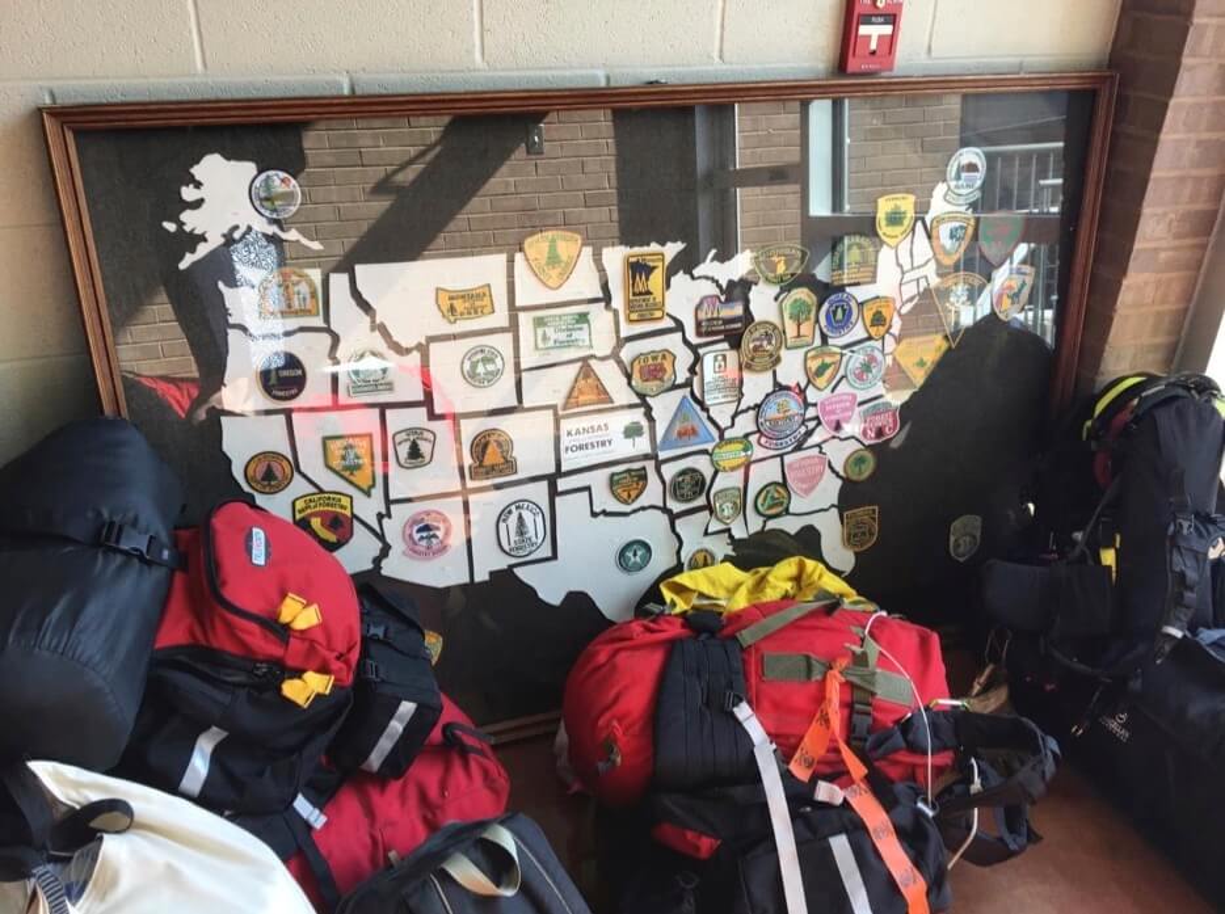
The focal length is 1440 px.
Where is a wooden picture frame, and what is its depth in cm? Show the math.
Pixel: (514, 104)
Edge pixels: (58, 190), (1104, 167)
Size in the image = sqrt((1104 - 58)**2 + (190 - 167)**2) = 1046 px
Real size ~ 148.9 cm
Distance from the camera = focal length * real size / size in the image = 1440 * 148.9 / 1046 = 205.0 cm
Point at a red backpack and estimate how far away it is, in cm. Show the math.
Pixel: (760, 677)
Edge pixels: (563, 714), (943, 664)
Size in the image = sqrt((943 - 563)**2 + (714 - 664)**2) = 383 px
Real size ~ 57.2 cm
Distance from the camera = focal length * real size / size in the image = 1440 * 57.2 / 383 = 215.1 cm
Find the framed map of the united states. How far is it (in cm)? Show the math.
Pixel: (596, 333)
Edge pixels: (92, 333), (1076, 333)
Size in the image = 1076 - 92 = 984 px
Real size ~ 152.9 cm
Distance from the camera = focal length * real size / size in the image = 1440 * 152.9 / 984 = 223.8 cm
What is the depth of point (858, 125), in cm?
223.9
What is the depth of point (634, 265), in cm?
220.4
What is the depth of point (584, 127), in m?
2.107
